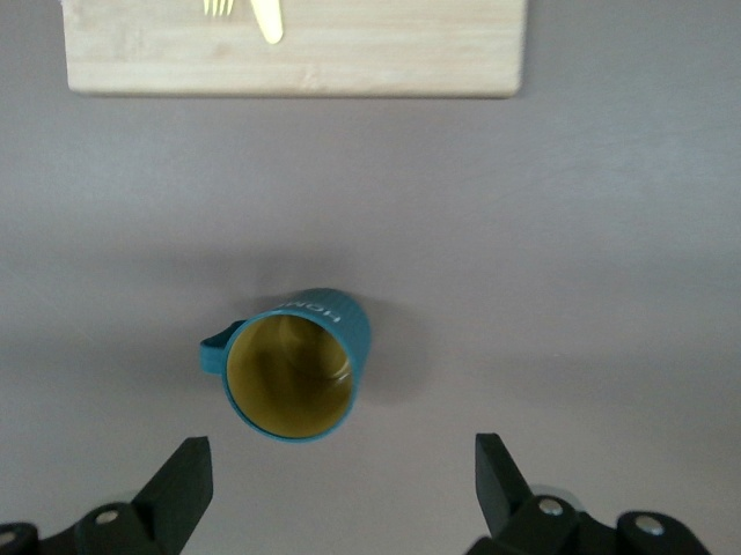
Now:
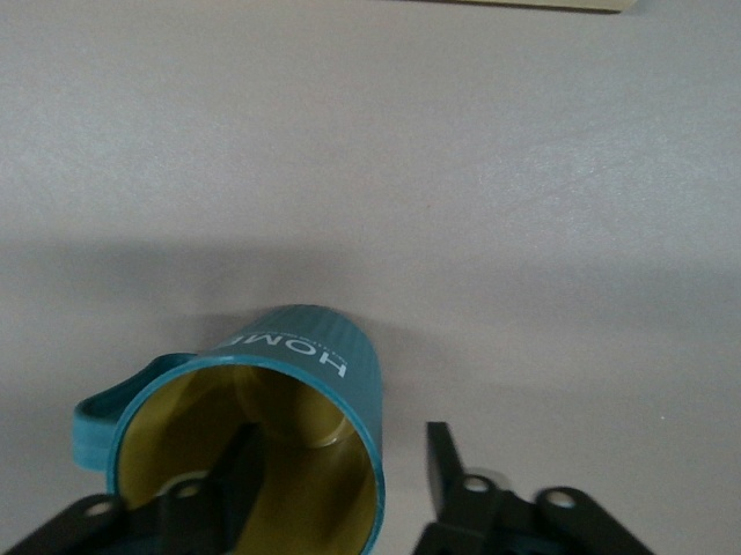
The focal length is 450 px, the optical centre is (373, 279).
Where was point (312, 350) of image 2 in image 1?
[321, 309]
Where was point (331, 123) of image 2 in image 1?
[333, 172]
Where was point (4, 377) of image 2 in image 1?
[137, 338]
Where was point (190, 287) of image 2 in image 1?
[249, 278]
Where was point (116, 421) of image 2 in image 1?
[223, 347]
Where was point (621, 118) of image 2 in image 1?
[518, 161]
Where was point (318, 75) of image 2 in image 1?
[324, 143]
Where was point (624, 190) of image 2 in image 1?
[523, 206]
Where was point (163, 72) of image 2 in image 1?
[229, 145]
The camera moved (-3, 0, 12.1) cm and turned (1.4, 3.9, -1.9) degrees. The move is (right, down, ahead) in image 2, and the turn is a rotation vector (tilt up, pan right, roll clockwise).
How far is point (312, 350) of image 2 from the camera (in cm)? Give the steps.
Same point in image 1: (321, 309)
Lens distortion: small
Corrected for the turn = (321, 309) rotated by (-1.4, -3.9, 1.9) degrees = (288, 318)
Parallax in y = 318 - 350 = -32 px
Pixels from centre = 318 - 279 = 39 px
Depth = (focal length * move down - pixels from centre * move ahead) / parallax = (450 * 0 - 39 * 12.1) / (-32) = (0 - 471.9) / (-32) = -471.9 / (-32) = 14.7 cm
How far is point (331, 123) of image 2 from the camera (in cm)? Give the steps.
Same point in image 1: (333, 172)
Lens distortion: small
Corrected for the turn = (333, 172) rotated by (-1.4, -3.9, 1.9) degrees = (306, 181)
Parallax in y = 181 - 123 = 58 px
Pixels from centre = 181 - 279 = -98 px
Depth = (focal length * move down - pixels from centre * move ahead) / parallax = (450 * 0 - (-98) * 12.1) / 58 = (0 - (-1185.8)) / 58 = 1185.8 / 58 = 20.4 cm
